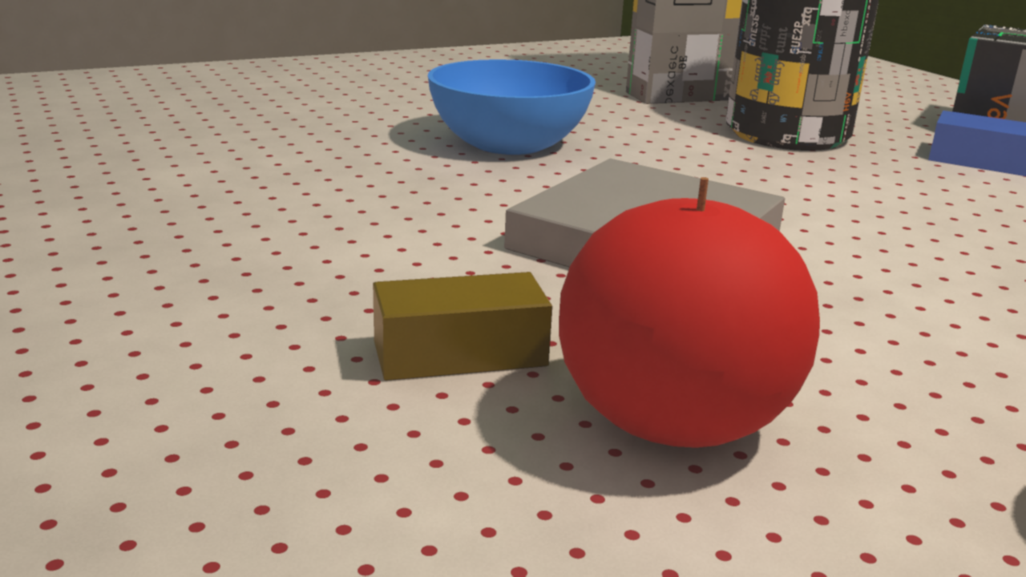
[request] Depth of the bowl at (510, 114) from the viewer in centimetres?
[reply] 56.3cm.
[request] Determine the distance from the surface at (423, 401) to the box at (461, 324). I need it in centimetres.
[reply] 3.0cm.
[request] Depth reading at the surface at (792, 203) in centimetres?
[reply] 54.0cm.
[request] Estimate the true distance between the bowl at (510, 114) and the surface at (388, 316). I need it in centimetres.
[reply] 25.4cm.
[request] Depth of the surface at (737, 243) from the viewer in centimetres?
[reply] 28.6cm.
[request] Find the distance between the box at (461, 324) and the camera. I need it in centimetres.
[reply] 34.6cm.
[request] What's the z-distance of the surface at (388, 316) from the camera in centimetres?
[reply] 33.8cm.
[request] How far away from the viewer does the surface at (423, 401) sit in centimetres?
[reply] 33.7cm.
